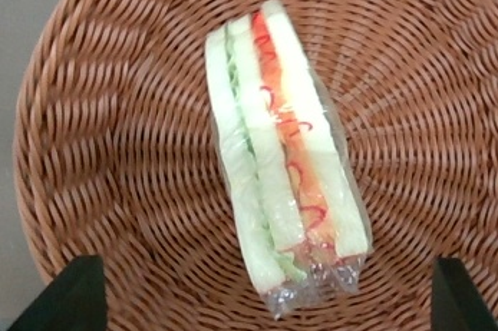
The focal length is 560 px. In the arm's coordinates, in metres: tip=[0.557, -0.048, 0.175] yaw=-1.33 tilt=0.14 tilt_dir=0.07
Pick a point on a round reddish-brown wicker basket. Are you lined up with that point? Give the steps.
Round reddish-brown wicker basket: at (435, 46)
Going straight down, the gripper lands at: (278, 221)
Offset right in the image: about 0.088 m
Offset up in the image: about 0.072 m
Image right, in the arm's axes = (cos(yaw), sin(yaw)) = (cos(-1.33), sin(-1.33)) = (0.238, -0.971)
Image up, in the arm's axes = (-sin(yaw), cos(yaw)) = (0.971, 0.238)
Move = offset right * image right + offset up * image up = 0.088 * (0.238, -0.971) + 0.072 * (0.971, 0.238) = (0.091, -0.068) m
Goal = tip + move = (0.557, -0.048) + (0.091, -0.068) = (0.648, -0.116) m
Length of the move = sqrt(0.091^2 + (-0.068)^2) = 0.114 m
Lined up (within 0.02 m)? 0.114 >= 0.02, so no
